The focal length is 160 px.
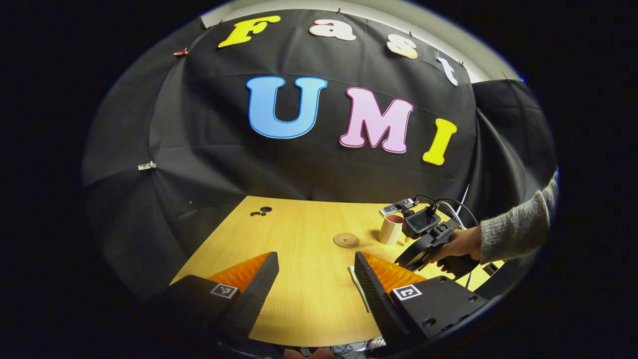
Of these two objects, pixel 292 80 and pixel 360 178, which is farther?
pixel 360 178

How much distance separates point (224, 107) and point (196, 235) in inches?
25.78

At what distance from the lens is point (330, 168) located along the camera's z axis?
2.370ft

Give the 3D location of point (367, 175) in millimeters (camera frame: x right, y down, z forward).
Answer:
(238, -46, 751)

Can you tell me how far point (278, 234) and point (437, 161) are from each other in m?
0.92

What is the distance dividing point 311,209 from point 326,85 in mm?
625

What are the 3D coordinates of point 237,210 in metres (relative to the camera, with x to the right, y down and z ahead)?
(-0.342, 0.129, 0.601)

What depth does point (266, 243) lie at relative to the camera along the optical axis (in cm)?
44.2

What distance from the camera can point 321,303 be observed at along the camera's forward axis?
24.7 cm

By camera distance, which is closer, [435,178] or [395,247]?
[395,247]

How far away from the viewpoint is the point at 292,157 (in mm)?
683

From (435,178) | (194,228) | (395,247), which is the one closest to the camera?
(395,247)

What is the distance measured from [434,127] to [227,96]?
3.448ft

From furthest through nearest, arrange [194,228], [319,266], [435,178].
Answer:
1. [435,178]
2. [194,228]
3. [319,266]

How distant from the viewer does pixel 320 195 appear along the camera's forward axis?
2.577 ft

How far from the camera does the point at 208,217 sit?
24.52 inches

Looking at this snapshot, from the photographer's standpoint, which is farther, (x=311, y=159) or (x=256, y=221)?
(x=311, y=159)

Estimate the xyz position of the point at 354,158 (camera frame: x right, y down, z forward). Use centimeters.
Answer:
(16.1, -13.1, 70.7)

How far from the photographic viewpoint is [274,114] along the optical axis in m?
0.59

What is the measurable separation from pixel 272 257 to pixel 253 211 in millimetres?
539

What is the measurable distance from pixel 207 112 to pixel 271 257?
2.495 ft

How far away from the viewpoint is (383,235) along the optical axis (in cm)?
48.8

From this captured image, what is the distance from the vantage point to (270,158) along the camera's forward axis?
0.68 m
